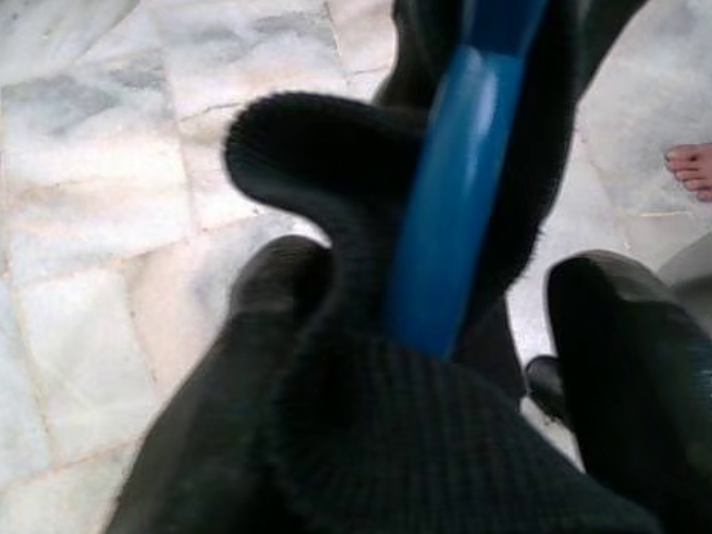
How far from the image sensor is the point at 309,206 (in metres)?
0.08

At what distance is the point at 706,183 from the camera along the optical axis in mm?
852

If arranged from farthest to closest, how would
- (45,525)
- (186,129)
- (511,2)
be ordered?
(186,129)
(45,525)
(511,2)

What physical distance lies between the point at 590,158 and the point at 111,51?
0.78 meters

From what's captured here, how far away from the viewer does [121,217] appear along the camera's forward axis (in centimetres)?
91.7

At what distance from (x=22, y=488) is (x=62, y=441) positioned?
68mm

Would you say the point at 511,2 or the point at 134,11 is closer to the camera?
the point at 511,2

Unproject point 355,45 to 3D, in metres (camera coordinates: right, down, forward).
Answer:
(-0.001, -0.357, 0.989)

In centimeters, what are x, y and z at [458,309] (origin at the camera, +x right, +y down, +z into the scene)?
(1.2, 0.5, 7.4)

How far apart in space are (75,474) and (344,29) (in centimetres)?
74.8

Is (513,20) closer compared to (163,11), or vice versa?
(513,20)

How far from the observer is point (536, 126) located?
0.08m

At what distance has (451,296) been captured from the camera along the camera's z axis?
73mm

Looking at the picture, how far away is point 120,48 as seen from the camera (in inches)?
40.23

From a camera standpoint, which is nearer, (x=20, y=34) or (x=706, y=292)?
(x=706, y=292)

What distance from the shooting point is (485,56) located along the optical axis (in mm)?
72

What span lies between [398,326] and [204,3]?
1097mm

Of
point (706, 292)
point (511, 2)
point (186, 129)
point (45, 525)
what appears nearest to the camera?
point (511, 2)

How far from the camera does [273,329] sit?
7.2cm

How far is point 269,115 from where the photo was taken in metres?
0.08

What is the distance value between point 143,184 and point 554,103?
3.033ft

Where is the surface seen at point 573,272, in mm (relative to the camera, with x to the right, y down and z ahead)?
(33, 1, 94)

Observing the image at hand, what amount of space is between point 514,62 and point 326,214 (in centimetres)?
3.0
